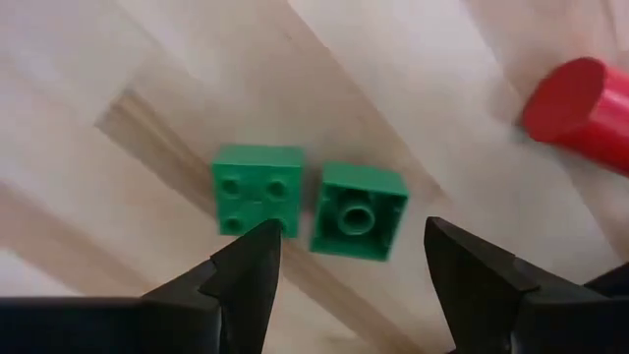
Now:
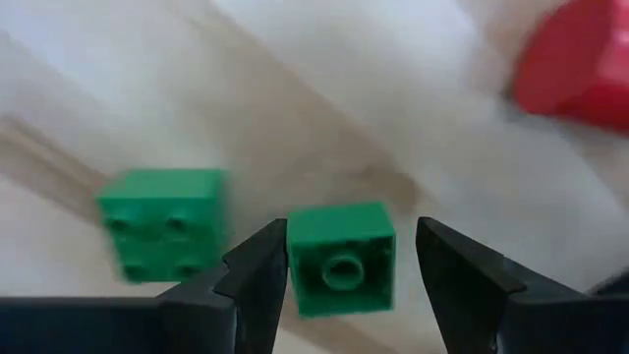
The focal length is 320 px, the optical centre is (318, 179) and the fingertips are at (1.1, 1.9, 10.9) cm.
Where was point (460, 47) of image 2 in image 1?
[484, 80]
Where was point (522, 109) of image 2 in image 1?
[528, 136]
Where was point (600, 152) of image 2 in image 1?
[588, 181]
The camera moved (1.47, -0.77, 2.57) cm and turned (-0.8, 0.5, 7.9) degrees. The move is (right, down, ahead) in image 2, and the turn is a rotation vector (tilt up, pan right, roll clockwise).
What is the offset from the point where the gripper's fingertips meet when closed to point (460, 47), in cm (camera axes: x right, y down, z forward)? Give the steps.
Match in image 1: (484, 80)
Lens distortion: small
Corrected for the turn = (484, 80) rotated by (0.8, -0.5, -7.9) degrees = (466, 54)
Disparity in y = 54 - 47 = 7 px, too small to triangulate
Depth by eye ~ 9.0 cm
Right of the camera = (x - centre x) * depth / focal length = (460 - 318) * 9.0 / 320 = 4.0 cm
Down from the camera = (y - centre y) * depth / focal length = (47 - 179) * 9.0 / 320 = -3.7 cm
From the fingertips = (right, down, depth) - fingertips = (4.0, -3.7, 9.0) - (1.1, 1.9, 10.9) = (2.9, -5.6, -1.9) cm
Between the fingers? no
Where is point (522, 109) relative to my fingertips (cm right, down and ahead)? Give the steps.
Match in image 1: (528, 136)
Lens distortion: small
Corrected for the turn = (528, 136) rotated by (0.8, -0.5, -7.9) degrees = (516, 104)
Disparity in x = 516 - 522 = -6 px, too small to triangulate
Depth by eye ~ 9.8 cm
Right of the camera = (x - centre x) * depth / focal length = (522 - 318) * 9.8 / 320 = 6.2 cm
Down from the camera = (y - centre y) * depth / focal length = (109 - 179) * 9.8 / 320 = -2.1 cm
From the fingertips = (right, down, depth) - fingertips = (6.2, -2.1, 9.8) - (1.1, 1.9, 10.9) = (5.1, -4.0, -1.1) cm
Between the fingers? no
